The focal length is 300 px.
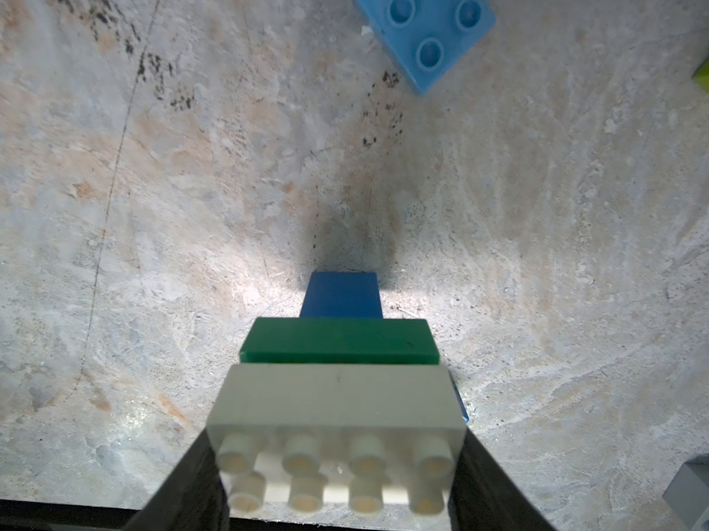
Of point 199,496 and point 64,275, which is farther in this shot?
point 64,275

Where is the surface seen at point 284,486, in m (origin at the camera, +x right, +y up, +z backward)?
(-0.019, -0.054, -0.078)

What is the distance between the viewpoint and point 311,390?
0.08m

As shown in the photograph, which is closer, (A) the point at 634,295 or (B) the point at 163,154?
(B) the point at 163,154

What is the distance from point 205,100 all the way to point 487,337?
168 mm

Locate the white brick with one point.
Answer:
(337, 414)

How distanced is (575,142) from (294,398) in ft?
0.47

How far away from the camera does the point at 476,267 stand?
14.8 cm

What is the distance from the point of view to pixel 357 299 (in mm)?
128

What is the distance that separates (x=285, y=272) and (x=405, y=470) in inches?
3.73

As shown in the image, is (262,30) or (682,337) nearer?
(262,30)

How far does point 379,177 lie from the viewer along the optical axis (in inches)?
5.15

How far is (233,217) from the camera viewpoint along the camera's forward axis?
5.33 inches

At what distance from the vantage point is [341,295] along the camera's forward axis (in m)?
0.13

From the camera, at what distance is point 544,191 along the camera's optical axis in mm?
135

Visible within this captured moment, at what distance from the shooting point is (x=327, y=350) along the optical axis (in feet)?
0.31

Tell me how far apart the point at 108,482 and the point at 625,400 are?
33.4 cm

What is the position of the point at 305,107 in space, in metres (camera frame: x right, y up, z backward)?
(-0.020, 0.059, -0.120)
